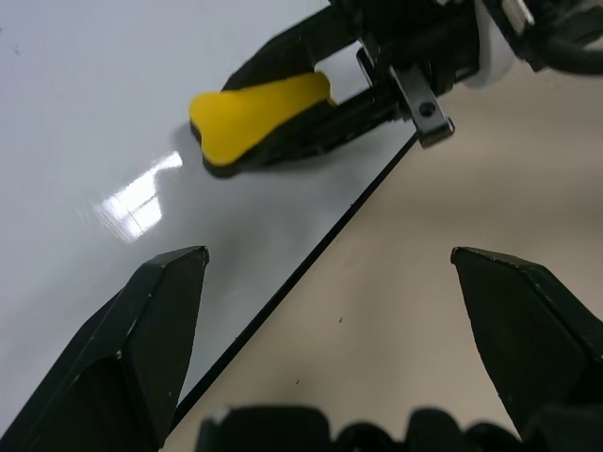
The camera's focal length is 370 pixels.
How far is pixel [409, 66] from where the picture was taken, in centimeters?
13.7 cm
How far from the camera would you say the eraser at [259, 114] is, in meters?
0.168 m
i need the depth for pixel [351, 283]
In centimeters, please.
18.7 cm
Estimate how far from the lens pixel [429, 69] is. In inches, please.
5.5 in
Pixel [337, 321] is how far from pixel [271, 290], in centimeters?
3.4 cm
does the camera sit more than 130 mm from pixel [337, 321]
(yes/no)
yes
